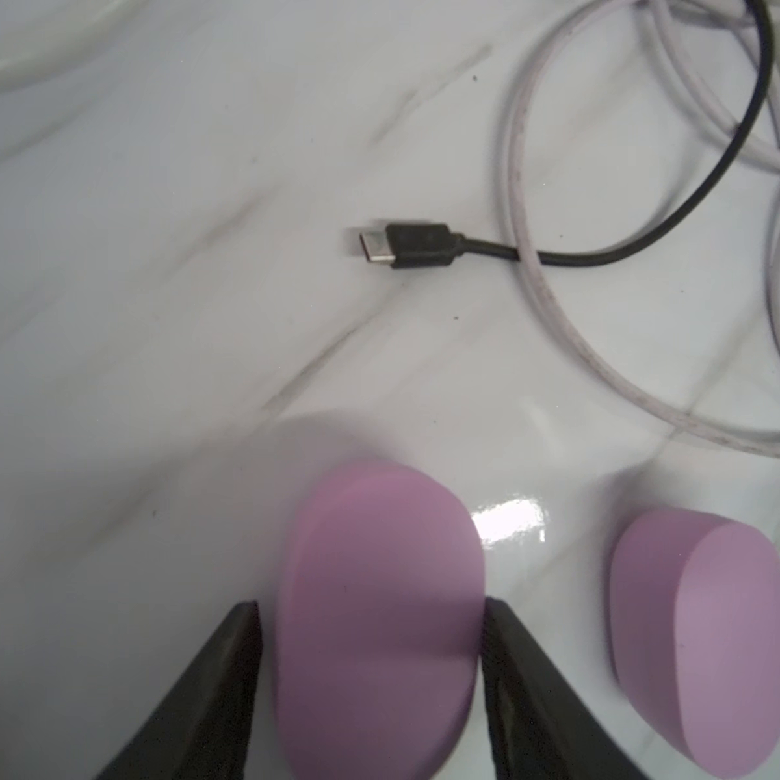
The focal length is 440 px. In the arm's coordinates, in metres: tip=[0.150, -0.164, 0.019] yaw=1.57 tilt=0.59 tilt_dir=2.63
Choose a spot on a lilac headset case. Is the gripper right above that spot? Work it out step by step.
Lilac headset case: at (697, 578)
Spot straight below the gripper: (373, 627)
Offset right in the image ≈ 0.078 m
Offset up in the image ≈ 0.005 m
Image right, in the arm's axes = (cos(yaw), sin(yaw)) = (cos(1.57), sin(1.57)) = (0.001, 1.000)
Image up, in the arm's axes = (-sin(yaw), cos(yaw)) = (-1.000, 0.001)
Move = offset right * image right + offset up * image up = 0.078 * (0.001, 1.000) + 0.005 * (-1.000, 0.001) = (-0.005, 0.078) m
New position = tip + move = (0.150, -0.164) + (-0.005, 0.078) = (0.145, -0.086) m
Length of the move = sqrt((-0.005)^2 + 0.078^2) = 0.078 m
Lined up (within 0.02 m)? 0.078 >= 0.02, so no
